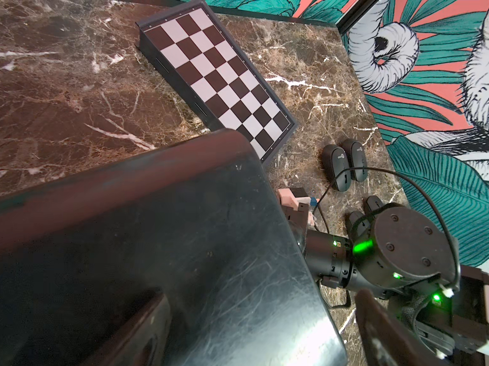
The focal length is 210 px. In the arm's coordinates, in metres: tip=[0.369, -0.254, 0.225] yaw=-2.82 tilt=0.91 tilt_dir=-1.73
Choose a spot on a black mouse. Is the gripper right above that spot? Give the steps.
Black mouse: at (335, 161)
Where the gripper would land: (238, 296)
Offset right in the picture ≈ 0.274 m
Offset up in the picture ≈ 0.188 m
Picture right, in the arm's axes = (cos(yaw), sin(yaw)) = (cos(-2.82), sin(-2.82)) = (-0.949, -0.316)
Picture up, in the arm's axes = (-sin(yaw), cos(yaw)) = (0.316, -0.949)
Move = offset right × picture right + offset up × picture up = 0.274 × (-0.949, -0.316) + 0.188 × (0.316, -0.949) = (-0.201, -0.265) m
Goal = tip + move = (0.369, -0.254) + (-0.201, -0.265) = (0.168, -0.519) m
Distance to move = √((-0.201)² + (-0.265)²) = 0.333 m
Lined up (within 0.02 m)? 0.333 ≥ 0.02, so no
